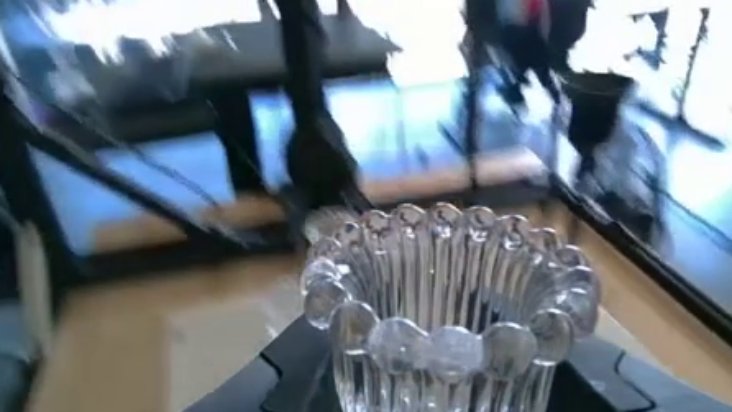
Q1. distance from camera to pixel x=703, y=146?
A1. Roughly 2.962 meters from the viewpoint.

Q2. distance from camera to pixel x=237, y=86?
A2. Roughly 1.074 meters from the viewpoint.

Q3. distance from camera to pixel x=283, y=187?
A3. Roughly 0.874 meters from the viewpoint.

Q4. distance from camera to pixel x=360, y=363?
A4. Roughly 0.074 meters from the viewpoint.

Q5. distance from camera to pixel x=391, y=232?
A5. Roughly 0.094 meters from the viewpoint.

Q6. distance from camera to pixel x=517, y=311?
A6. Roughly 0.087 meters from the viewpoint.

